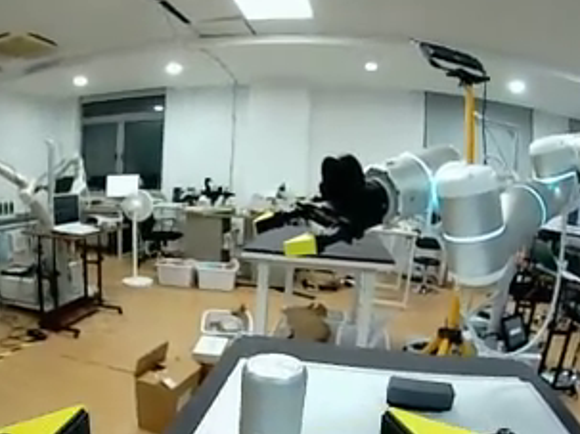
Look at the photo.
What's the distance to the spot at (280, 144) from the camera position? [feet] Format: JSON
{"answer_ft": 17.5}
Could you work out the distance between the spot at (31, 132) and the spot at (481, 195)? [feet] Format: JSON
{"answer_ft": 19.7}
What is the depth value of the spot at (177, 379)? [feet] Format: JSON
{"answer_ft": 5.1}
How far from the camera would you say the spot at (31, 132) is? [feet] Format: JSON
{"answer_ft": 16.1}
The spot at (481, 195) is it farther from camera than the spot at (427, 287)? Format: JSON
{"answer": false}
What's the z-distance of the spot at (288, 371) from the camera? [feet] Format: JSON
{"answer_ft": 0.9}
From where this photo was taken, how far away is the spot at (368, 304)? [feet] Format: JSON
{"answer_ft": 6.1}
